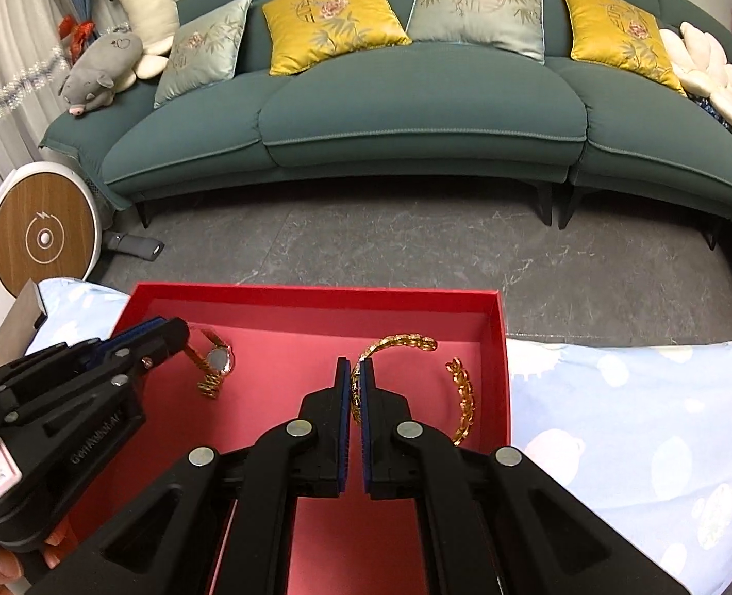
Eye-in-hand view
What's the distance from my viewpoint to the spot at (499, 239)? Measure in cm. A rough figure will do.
approximately 73 centimetres
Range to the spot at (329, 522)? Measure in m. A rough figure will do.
approximately 0.13 metres
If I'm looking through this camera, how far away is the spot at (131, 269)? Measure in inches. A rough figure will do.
approximately 36 inches
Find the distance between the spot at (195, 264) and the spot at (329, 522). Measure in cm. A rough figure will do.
approximately 91 centimetres
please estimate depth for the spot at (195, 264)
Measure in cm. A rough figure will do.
approximately 86 centimetres
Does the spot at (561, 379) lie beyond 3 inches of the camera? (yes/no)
yes
